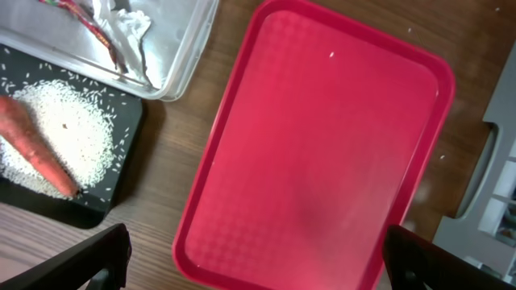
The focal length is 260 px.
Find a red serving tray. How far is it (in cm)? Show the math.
Location: (337, 99)
Edge pixels: (214, 127), (409, 200)
Size in pixels = √((409 − 214)² + (200 − 127)²) = 208 px
Physical size ≈ 29.7 cm
Depth = focal length × physical size ÷ size in pixels = 260 × 29.7 ÷ 208 = 37.1 cm
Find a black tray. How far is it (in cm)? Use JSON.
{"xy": [81, 213], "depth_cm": 34.4}
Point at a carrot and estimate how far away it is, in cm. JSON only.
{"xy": [18, 132], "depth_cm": 31.3}
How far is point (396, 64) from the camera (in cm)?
36.5
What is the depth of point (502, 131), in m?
0.351
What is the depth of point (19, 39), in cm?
33.0
